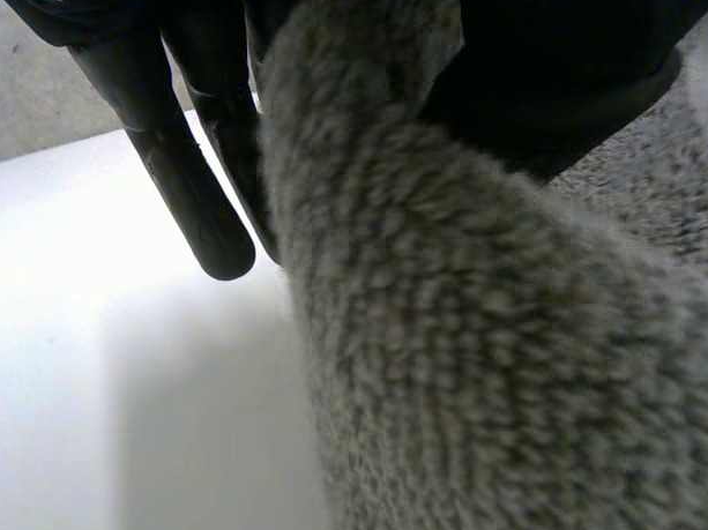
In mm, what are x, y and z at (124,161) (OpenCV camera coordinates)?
(-223, -101, 437)

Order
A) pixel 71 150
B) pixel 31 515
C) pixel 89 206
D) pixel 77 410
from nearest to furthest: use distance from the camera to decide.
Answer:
pixel 31 515 → pixel 77 410 → pixel 89 206 → pixel 71 150

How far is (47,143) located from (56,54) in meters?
0.096

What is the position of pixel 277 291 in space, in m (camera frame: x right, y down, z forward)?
(-0.043, 0.015, 0.254)

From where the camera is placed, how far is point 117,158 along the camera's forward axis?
446 millimetres

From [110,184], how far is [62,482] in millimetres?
275

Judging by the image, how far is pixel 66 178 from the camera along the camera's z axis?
0.419m

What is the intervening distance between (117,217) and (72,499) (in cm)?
20.7

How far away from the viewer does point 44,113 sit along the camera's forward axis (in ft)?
1.613

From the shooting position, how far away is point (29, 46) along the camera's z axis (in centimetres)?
46.1

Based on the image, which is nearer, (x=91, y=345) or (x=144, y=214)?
(x=91, y=345)

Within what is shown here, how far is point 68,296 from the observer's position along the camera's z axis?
0.261m

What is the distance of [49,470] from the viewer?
19.2cm

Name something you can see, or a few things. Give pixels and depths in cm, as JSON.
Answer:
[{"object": "table", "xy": [83, 394], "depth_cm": 21.6}]

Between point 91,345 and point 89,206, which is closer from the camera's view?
point 91,345

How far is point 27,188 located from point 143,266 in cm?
22.6

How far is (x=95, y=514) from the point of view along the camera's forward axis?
0.179 meters

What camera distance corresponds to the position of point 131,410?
210 millimetres
